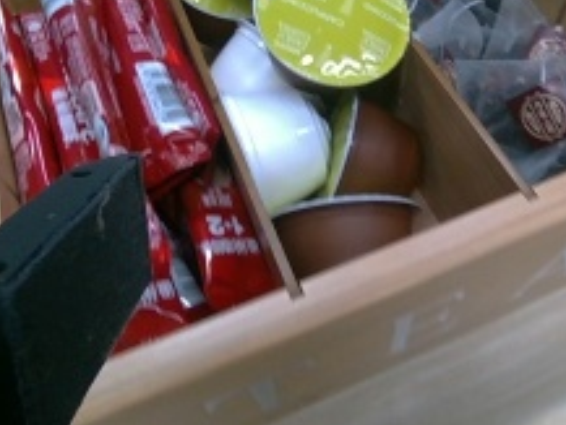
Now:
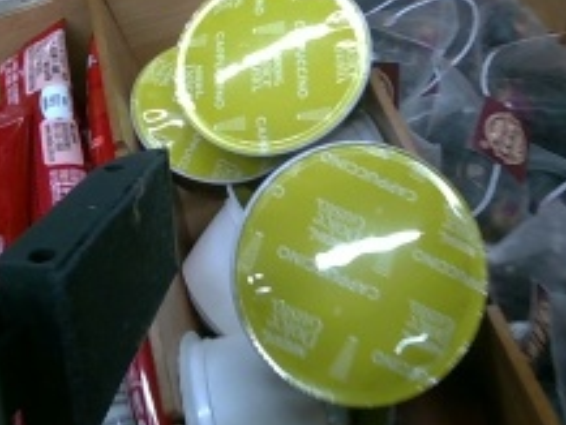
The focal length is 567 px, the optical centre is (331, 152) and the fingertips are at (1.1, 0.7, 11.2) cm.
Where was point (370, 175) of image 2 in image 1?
out of view
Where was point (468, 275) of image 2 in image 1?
[398, 21]
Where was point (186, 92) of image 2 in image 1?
out of view
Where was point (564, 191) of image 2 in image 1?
[464, 9]
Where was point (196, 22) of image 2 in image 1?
out of view
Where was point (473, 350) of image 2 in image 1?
[403, 65]
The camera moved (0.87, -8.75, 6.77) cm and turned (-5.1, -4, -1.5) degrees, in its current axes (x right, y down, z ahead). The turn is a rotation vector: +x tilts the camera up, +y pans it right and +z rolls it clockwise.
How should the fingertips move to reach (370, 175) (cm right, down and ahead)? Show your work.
Match in image 1: out of view, so can't triangulate
Depth by eye ≈ 12.0 cm
Right of the camera = (x - centre x) * depth / focal length = (370 - 331) * 12.0 / 567 = 0.8 cm
Down from the camera = (y - centre y) * depth / focal length = (175 - 152) * 12.0 / 567 = 0.5 cm
Offset = (right, down, depth) - fingertips = (0.8, 0.5, 12.0) - (1.1, 0.7, 11.2) = (-0.3, -0.2, 0.8) cm
Between the fingers? maybe
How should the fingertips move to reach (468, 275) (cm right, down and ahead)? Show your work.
Match in image 1: (398, 21)
Lens distortion: small
Without the rotation = (398, 21) rotated by (5.1, 4, 1.5) degrees = (445, -33)
Disparity in y = -33 - 275 = -308 px
Pixels from centre = -33 - 152 = -185 px
Depth = (focal length * move down - pixels from centre * move ahead) / disparity = (567 * (-8.75) - (-185) * 6.77) / (-308) = (-4961.25 - (-1252.45)) / (-308) = -3708.8 / (-308) = 12.0 cm
Right of the camera = (x - centre x) * depth / focal length = (468 - 331) * 12.0 / 567 = 2.9 cm
Down from the camera = (y - centre y) * depth / focal length = (275 - 152) * 12.0 / 567 = 2.6 cm
Offset = (right, down, depth) - fingertips = (2.9, 2.6, 12.0) - (1.1, 0.7, 11.2) = (1.8, 1.9, 0.8) cm
Between the fingers? no
